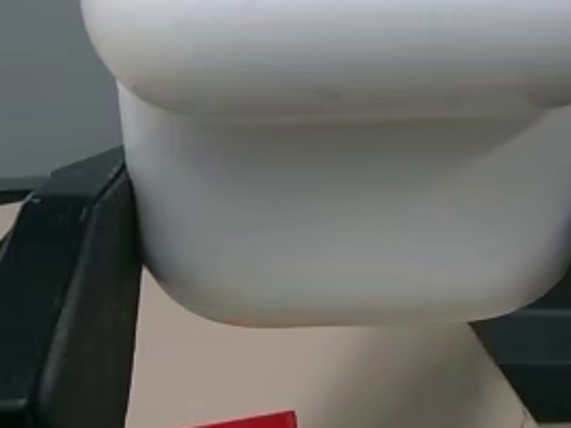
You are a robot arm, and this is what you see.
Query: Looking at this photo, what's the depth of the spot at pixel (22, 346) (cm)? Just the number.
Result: 6.4
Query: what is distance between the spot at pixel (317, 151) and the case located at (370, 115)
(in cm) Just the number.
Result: 0.9
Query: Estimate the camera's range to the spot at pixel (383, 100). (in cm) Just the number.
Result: 7.4
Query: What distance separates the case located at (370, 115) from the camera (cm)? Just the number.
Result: 7.7
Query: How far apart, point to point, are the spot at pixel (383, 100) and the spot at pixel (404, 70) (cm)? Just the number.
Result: 0.4
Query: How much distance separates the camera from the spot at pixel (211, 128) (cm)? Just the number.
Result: 8.2
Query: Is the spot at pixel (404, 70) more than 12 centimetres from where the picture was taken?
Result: no
